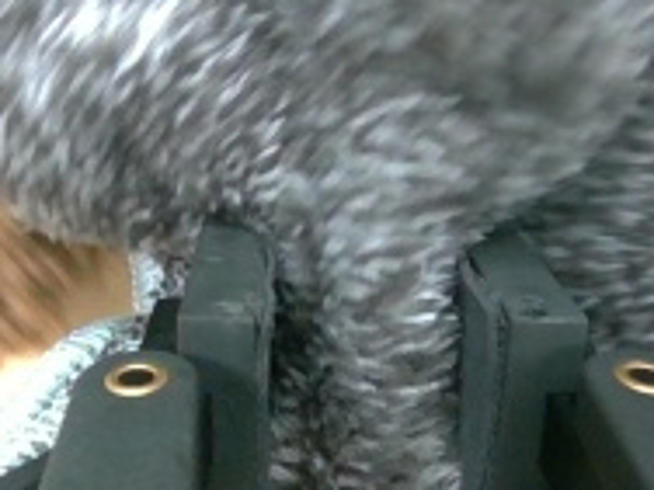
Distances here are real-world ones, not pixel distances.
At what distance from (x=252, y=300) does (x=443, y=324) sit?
23 mm

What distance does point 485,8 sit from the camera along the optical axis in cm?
7.9

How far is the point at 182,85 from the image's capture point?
87mm

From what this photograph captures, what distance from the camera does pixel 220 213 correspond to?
0.307ft

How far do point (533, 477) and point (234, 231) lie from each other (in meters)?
0.043

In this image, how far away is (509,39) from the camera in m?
0.080

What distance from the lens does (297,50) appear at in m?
0.086

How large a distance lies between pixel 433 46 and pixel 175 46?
0.096ft

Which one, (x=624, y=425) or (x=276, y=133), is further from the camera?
(x=276, y=133)

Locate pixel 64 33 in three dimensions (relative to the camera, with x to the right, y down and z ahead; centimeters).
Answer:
(-3.1, -2.5, 8.5)

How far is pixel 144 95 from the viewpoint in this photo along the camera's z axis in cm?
8.7

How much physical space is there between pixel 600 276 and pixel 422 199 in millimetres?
26

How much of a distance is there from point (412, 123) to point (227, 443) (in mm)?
40

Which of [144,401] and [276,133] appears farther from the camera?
[276,133]

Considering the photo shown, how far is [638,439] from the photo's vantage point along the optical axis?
6.3 cm

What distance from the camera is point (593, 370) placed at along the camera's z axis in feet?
0.237

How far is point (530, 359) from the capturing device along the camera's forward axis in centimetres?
7.6

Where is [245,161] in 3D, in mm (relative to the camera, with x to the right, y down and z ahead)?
(-10, -10, 90)

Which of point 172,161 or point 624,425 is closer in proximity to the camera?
point 624,425

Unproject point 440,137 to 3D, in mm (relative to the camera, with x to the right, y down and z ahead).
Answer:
(13, -12, 85)

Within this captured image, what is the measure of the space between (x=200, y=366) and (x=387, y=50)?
0.039m
